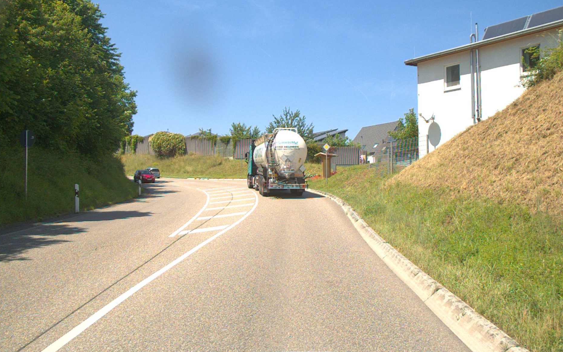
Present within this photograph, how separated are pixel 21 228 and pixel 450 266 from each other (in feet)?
39.8

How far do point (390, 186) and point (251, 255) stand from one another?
9.82m

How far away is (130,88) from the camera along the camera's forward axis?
188 feet

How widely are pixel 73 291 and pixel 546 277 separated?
584cm

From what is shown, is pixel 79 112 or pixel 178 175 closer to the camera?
pixel 79 112

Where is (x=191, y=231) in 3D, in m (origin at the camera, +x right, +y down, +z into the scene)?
(-2.40, 1.41, 12.89)

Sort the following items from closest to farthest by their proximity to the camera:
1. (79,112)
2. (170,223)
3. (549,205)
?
(549,205) < (170,223) < (79,112)

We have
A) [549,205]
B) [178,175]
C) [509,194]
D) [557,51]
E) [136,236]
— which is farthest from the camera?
[178,175]

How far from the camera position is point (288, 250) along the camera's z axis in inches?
394

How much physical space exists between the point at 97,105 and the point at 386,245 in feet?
79.2

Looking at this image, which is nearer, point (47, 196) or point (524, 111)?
point (524, 111)

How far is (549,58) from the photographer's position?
43.2 feet

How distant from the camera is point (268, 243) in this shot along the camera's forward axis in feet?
36.1

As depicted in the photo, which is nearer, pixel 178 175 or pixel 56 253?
pixel 56 253

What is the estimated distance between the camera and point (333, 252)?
391 inches

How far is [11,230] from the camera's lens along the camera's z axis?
13263 mm

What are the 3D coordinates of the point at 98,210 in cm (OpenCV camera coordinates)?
(-767, 139, 2041)

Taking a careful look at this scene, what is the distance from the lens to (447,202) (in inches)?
441

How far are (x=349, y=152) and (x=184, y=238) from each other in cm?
6522

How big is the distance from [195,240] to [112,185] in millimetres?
20405

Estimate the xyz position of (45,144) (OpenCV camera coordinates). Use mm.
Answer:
(-11774, -1498, 24316)

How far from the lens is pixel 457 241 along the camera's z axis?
27.9 ft

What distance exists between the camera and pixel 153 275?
745 centimetres
